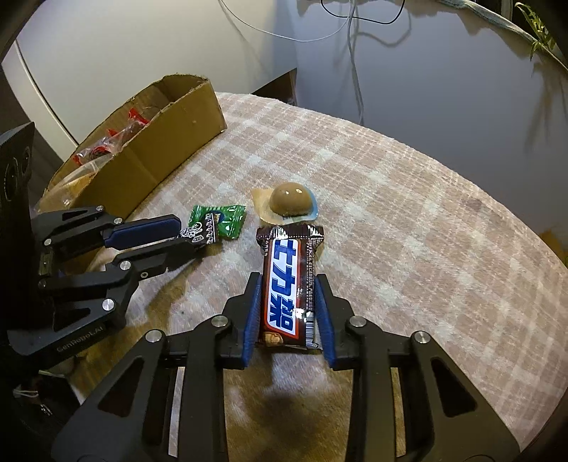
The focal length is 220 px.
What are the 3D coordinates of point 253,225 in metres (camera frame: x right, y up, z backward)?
(-0.023, -0.001, -0.156)

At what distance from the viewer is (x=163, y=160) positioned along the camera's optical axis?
182mm

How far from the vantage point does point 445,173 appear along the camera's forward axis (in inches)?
5.94

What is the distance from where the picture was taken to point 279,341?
97mm

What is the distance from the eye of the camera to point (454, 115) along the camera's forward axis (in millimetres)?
366

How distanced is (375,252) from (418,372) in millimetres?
89

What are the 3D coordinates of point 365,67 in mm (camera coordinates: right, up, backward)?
(211, 415, -442)

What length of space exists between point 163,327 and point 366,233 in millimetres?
156

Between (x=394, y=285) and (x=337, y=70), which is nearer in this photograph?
(x=394, y=285)

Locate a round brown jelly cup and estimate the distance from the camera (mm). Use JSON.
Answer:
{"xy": [291, 206], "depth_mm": 141}

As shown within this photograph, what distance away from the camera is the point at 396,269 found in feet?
0.405

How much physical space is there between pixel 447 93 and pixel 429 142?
0.533 feet

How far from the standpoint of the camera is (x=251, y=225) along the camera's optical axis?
155 millimetres

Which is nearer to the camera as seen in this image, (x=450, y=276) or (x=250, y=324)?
(x=250, y=324)

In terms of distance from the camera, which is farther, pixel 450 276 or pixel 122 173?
pixel 122 173

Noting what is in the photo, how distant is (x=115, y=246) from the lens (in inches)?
4.64

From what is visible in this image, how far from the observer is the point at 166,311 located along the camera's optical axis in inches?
5.17

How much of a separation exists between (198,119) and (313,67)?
0.549 metres
